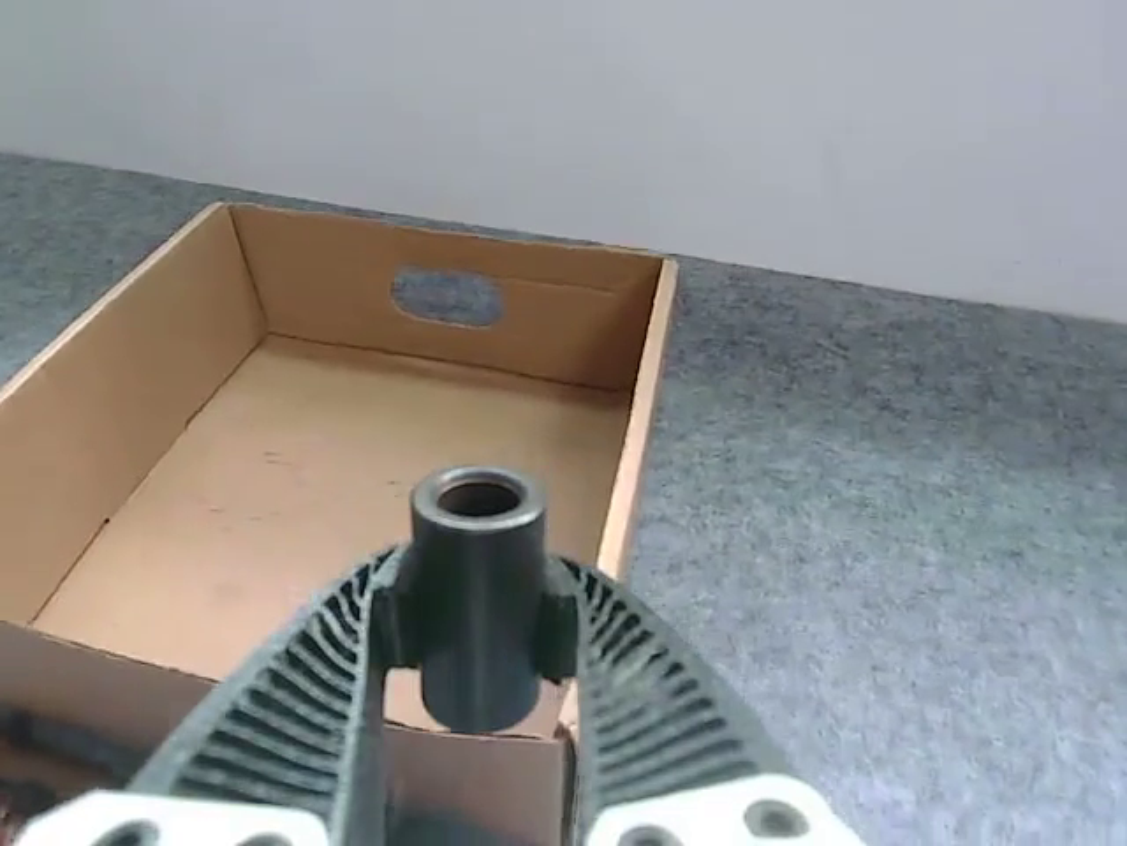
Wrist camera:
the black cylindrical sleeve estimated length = 3.8 centimetres
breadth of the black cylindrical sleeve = 1.8 centimetres
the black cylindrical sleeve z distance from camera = 10.4 centimetres
